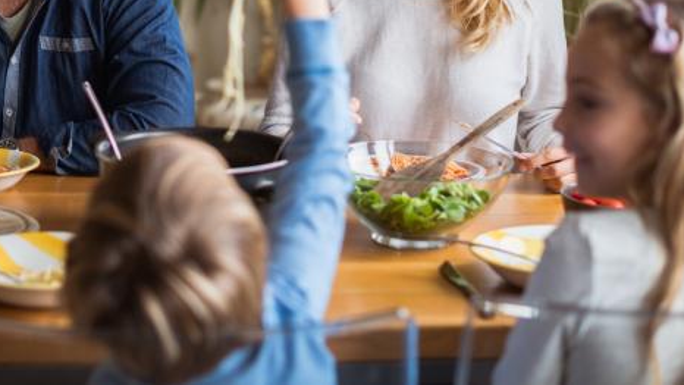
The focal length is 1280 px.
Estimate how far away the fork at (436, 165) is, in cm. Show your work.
Opposite edges: (378, 190), (523, 105)
True span across the view: about 23.2 cm
Apparent span = sqrt((523 - 378)^2 + (190 - 105)^2) = 168 px
Depth = focal length * true span / apparent span = 1280 * 23.2 / 168 = 176.8 cm
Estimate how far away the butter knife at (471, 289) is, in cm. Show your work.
Opposite edges: (442, 262), (494, 313)
True span across the view: about 8.8 cm
Apparent span = sqrt((494 - 442)^2 + (313 - 262)^2) = 73 px
Depth = focal length * true span / apparent span = 1280 * 8.8 / 73 = 154.3 cm
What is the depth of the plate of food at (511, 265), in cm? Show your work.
Opposite edges: (471, 249), (543, 249)
True span across the view: about 9.2 cm
Apparent span = 543 - 471 = 72 px
Depth = focal length * true span / apparent span = 1280 * 9.2 / 72 = 163.6 cm
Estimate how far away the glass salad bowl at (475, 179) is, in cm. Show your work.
Opposite edges: (349, 163), (514, 163)
True span across the view: about 21.6 cm
Apparent span = 514 - 349 = 165 px
Depth = focal length * true span / apparent span = 1280 * 21.6 / 165 = 167.6 cm
